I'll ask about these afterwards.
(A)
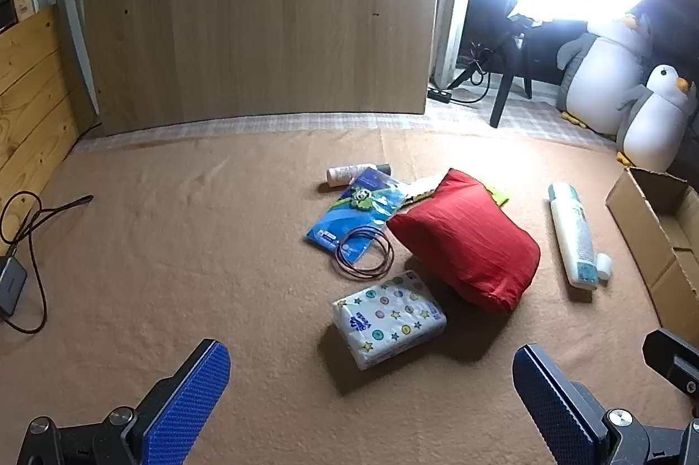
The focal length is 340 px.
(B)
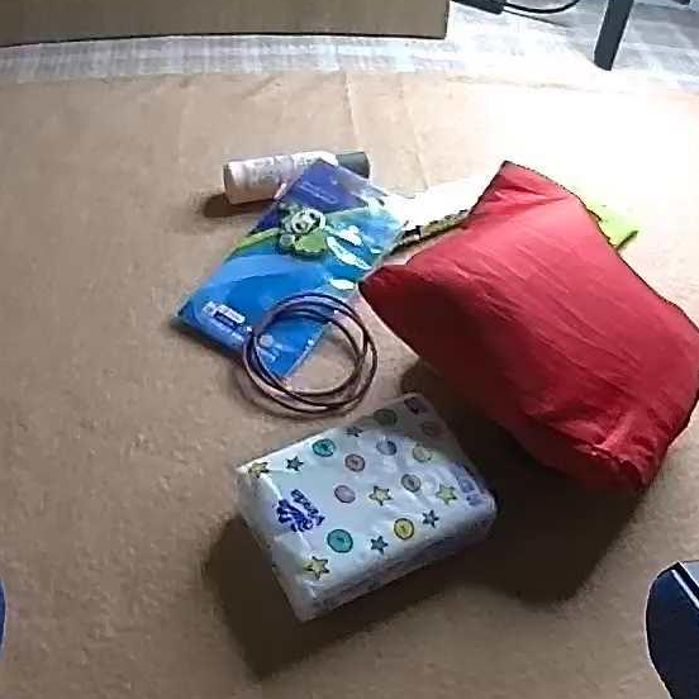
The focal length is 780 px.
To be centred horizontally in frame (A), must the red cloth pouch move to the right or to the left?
Left

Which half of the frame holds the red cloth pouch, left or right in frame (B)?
Right

